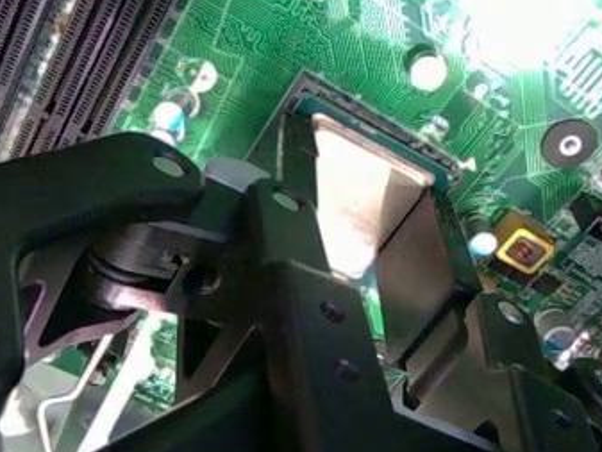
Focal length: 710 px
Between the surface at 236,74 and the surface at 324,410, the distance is 0.092 m.
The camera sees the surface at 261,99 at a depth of 0.151 m.
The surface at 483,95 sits 0.150 m from the camera.
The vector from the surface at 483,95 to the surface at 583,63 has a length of 0.021 m.
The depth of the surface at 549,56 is 0.145 m.
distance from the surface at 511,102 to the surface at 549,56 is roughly 0.012 m
